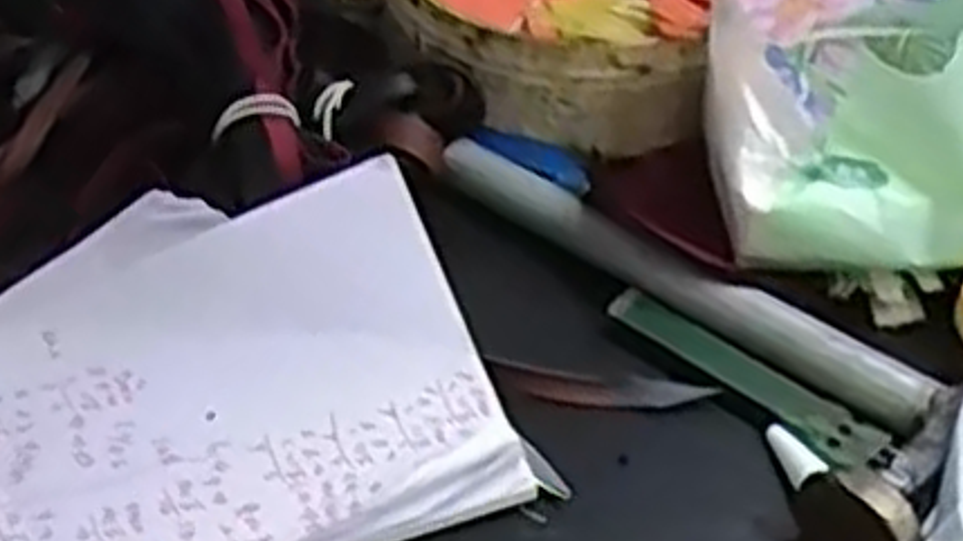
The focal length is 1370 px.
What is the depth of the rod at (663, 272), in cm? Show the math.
Opposite edges: (444, 164), (926, 411)
Actual size ≈ 19.2 cm
Size in the image = √((926 - 444)² + (411 - 164)²) = 542 px
Distance = focal length × actual size / size in the image = 1370 × 19.2 / 542 = 48.5 cm
